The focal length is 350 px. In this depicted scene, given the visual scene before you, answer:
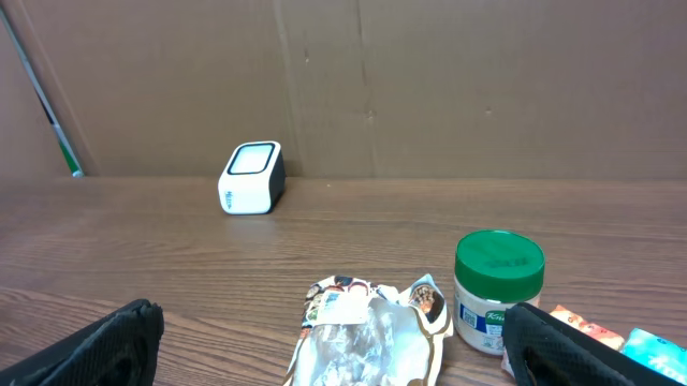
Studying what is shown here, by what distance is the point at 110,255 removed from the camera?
51.3 centimetres

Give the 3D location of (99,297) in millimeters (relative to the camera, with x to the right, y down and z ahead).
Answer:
(-297, 131, 424)

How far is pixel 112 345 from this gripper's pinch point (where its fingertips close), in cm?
5.3

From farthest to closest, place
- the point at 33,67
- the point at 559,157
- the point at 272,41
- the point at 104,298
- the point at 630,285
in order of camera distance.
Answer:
the point at 33,67
the point at 272,41
the point at 559,157
the point at 104,298
the point at 630,285

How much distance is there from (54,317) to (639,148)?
0.812m

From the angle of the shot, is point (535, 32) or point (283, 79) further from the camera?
point (283, 79)

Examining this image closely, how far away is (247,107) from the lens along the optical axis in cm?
69.0

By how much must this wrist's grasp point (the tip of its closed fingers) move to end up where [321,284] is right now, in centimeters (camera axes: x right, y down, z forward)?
(-1.9, 6.0, 25.9)

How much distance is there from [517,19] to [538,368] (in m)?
0.537

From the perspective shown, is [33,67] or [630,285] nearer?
[630,285]

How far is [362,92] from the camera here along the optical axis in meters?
0.604

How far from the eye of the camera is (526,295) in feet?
0.827

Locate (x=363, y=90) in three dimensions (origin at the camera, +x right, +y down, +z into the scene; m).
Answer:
(0.039, -0.174, 0.601)

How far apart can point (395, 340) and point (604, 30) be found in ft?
1.631

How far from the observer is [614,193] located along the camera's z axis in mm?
501

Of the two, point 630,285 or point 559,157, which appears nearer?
point 630,285

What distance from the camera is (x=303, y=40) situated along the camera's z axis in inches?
23.50

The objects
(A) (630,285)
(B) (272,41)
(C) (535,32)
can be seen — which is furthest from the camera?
(B) (272,41)

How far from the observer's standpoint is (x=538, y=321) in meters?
0.082

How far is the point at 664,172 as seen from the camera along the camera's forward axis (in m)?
0.515

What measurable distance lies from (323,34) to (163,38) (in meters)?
0.340

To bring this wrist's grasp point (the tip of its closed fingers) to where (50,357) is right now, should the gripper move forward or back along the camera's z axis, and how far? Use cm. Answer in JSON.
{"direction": "back", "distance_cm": 3.4}

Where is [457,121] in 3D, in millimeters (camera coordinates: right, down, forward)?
(194, -116, 575)

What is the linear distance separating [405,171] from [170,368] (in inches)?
18.58

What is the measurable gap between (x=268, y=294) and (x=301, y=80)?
395 millimetres

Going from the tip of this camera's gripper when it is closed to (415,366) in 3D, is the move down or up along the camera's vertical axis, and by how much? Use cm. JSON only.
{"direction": "down", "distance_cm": 9.2}

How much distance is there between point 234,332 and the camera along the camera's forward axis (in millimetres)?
346
